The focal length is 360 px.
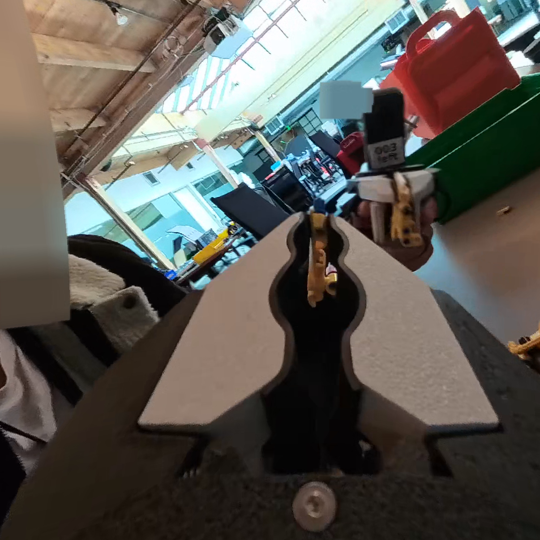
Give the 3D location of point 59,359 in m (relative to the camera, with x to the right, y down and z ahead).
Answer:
(-0.209, 0.091, 0.413)

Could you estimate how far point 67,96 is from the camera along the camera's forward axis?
5.090m

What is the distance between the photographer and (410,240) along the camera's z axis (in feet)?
0.834

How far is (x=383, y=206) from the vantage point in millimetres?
295

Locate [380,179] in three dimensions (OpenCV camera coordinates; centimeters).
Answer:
(9.1, -7.2, 27.4)

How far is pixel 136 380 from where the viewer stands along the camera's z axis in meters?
0.077

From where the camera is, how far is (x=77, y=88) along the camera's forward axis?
5041 mm

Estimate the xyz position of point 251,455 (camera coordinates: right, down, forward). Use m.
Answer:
(-0.003, 0.038, 0.076)

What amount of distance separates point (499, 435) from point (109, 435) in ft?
0.221

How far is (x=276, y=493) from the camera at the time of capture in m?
0.052

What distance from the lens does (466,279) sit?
1.356 feet

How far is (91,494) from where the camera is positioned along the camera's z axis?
0.061 m

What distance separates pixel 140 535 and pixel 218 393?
25mm

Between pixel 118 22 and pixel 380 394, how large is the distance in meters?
5.237

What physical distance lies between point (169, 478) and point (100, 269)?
0.448 metres

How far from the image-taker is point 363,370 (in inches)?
2.83
